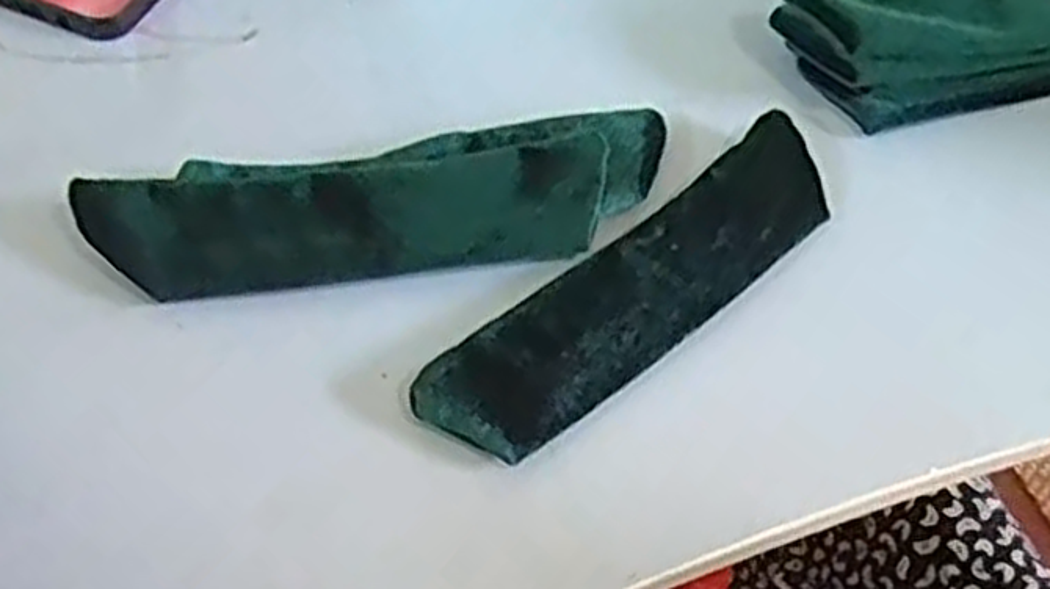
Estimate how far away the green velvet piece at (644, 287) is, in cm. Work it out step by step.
Edge pixels: (444, 432), (812, 158)
Real span ≈ 15.3 cm
Span in pixels = √((812 - 444)² + (432 - 158)²) = 459 px
Focal length ≈ 1100 px
Depth = focal length × real span / span in pixels = 1100 × 15.3 / 459 = 36.7 cm
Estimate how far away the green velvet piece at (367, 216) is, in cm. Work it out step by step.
Edge pixels: (89, 242), (656, 175)
Real span ≈ 19.6 cm
Span in pixels = √((656 - 89)² + (242 - 175)²) = 571 px
Depth = focal length × real span / span in pixels = 1100 × 19.6 / 571 = 37.8 cm
